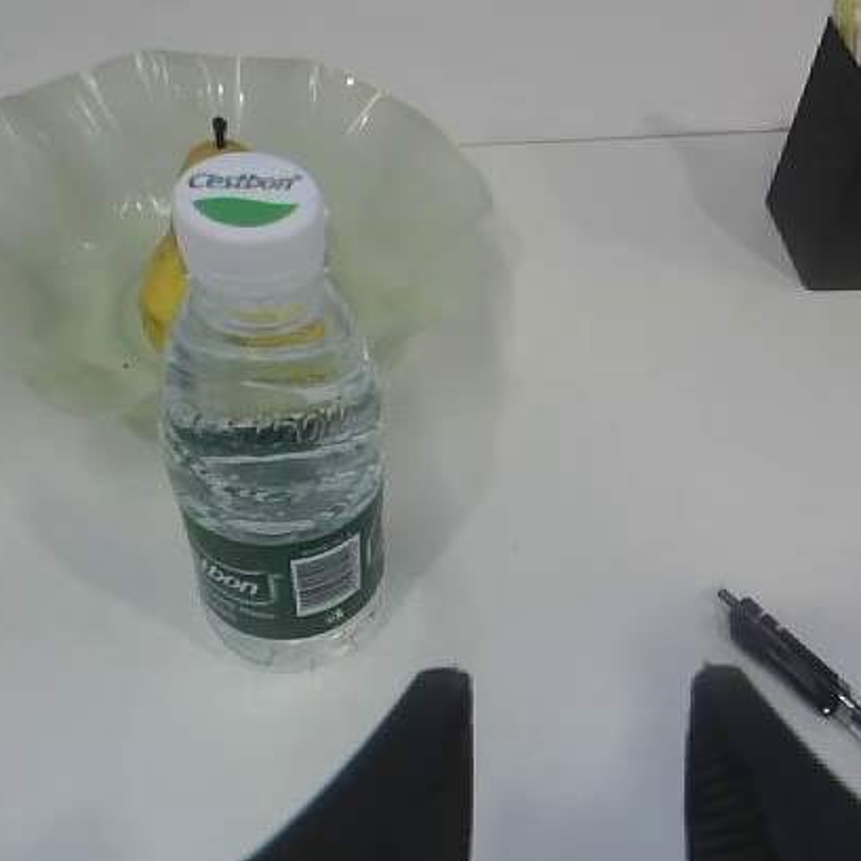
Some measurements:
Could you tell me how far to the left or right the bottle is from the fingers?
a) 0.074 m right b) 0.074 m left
b
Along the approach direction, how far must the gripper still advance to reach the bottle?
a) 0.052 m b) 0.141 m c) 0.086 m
b
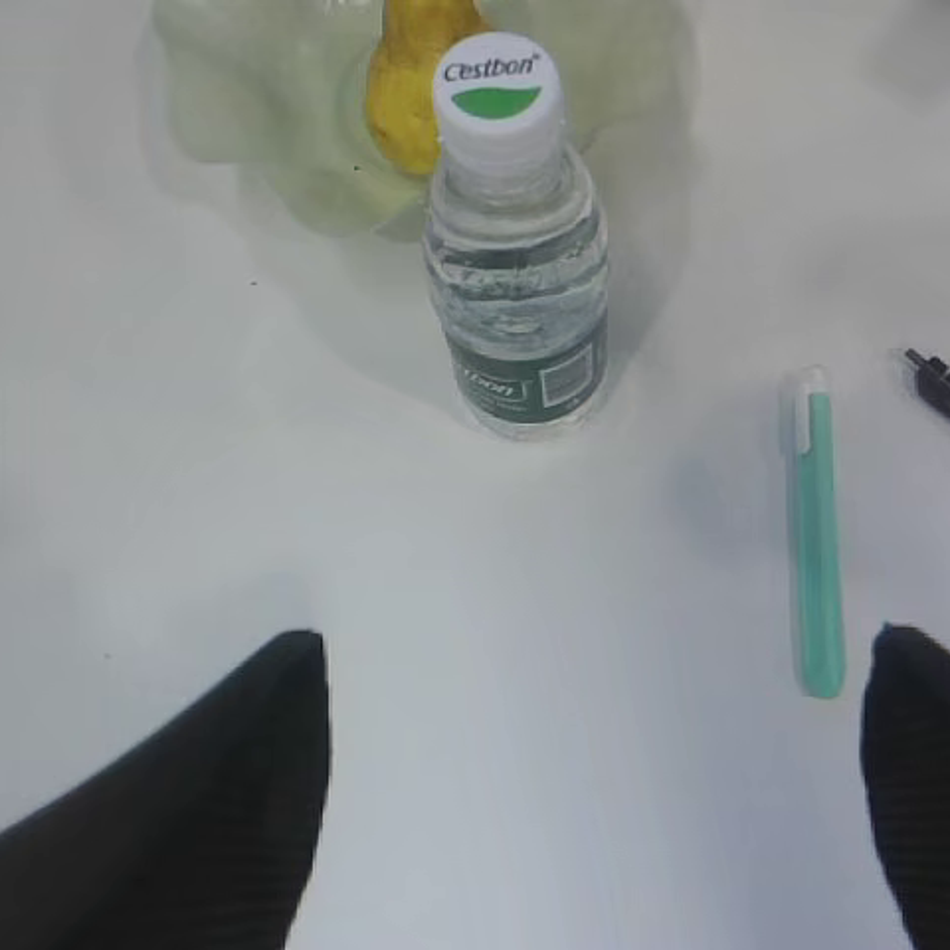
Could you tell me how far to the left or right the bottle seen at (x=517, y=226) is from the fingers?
0.020 m left
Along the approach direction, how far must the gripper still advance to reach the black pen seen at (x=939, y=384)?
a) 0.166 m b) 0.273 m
b
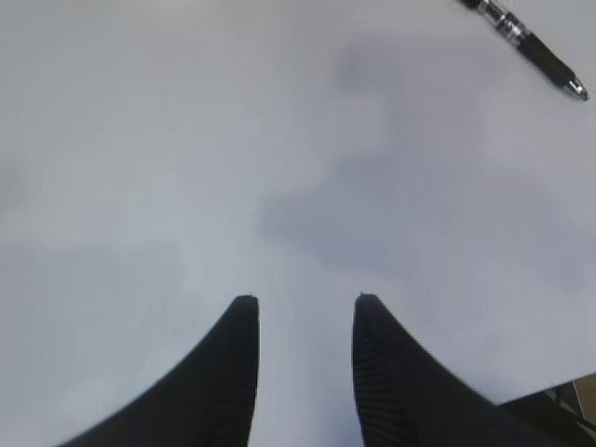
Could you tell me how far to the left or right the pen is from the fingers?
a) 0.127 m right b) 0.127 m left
a
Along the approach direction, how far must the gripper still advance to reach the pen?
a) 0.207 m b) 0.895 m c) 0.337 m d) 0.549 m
a
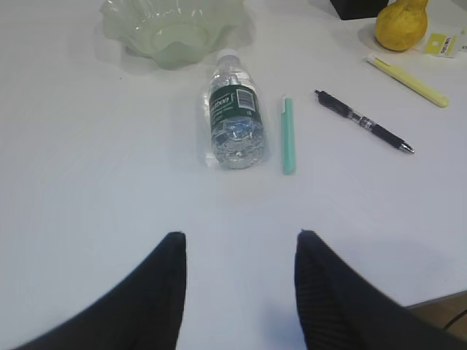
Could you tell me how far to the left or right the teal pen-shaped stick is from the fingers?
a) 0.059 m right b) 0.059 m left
a
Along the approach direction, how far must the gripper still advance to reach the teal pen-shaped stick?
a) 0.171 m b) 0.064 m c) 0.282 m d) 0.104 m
c
